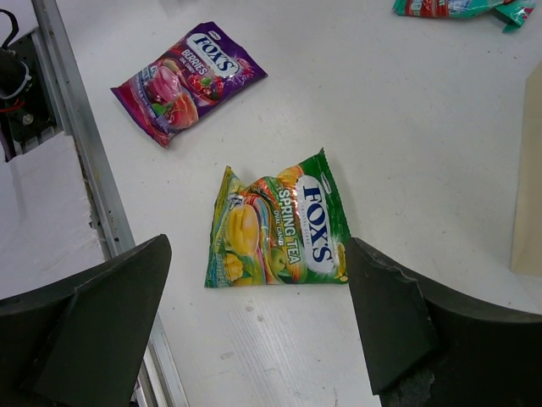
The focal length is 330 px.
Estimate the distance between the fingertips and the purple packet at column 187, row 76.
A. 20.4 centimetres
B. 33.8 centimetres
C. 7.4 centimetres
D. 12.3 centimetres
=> B
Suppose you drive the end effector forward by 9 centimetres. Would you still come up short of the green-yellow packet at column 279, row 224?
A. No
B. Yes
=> B
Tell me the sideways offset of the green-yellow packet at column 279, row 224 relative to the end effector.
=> 1.4 centimetres to the right.
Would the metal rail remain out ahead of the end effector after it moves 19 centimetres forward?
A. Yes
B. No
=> A
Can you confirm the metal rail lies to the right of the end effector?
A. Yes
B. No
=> B
